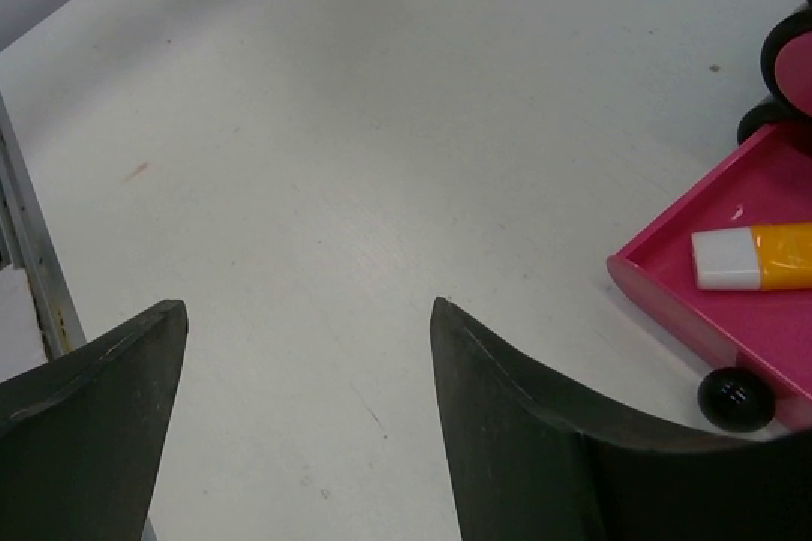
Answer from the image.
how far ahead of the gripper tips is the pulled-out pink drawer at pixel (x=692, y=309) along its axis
About 7.4 cm.

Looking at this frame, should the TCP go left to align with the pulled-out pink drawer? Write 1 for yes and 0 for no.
0

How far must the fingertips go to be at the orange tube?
About 26.8 cm.

